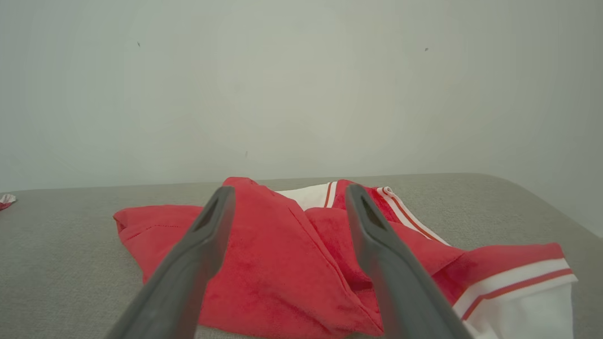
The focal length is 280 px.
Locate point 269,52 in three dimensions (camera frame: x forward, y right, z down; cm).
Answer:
(56.2, -6.4, -23.3)

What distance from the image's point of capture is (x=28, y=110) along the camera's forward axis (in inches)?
24.32

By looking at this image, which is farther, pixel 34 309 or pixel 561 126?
pixel 561 126

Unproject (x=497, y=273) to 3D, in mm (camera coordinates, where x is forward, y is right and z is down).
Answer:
(174, 128, 68)

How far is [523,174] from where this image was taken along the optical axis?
2.050 ft

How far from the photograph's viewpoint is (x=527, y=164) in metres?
0.62

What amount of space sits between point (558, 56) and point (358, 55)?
0.40 meters

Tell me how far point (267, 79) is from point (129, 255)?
1.367ft

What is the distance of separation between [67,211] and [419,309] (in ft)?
1.67

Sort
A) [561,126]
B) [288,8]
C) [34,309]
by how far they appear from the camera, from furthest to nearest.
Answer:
[561,126]
[288,8]
[34,309]

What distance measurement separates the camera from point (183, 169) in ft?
2.14

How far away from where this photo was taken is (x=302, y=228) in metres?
0.24

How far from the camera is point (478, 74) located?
1.840 feet

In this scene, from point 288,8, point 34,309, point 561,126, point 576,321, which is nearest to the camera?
point 576,321

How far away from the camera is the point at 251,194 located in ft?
0.91

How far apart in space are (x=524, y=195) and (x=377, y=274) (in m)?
0.45

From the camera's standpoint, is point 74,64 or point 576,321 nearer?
point 576,321

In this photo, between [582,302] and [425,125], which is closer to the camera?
[582,302]

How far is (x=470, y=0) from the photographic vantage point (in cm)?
52.1

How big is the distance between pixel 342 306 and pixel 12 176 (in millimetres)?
918

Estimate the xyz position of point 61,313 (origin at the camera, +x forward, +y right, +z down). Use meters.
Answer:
(0.232, -0.218, 0.130)

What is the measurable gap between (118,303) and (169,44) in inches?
19.85

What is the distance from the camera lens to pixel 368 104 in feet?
1.93
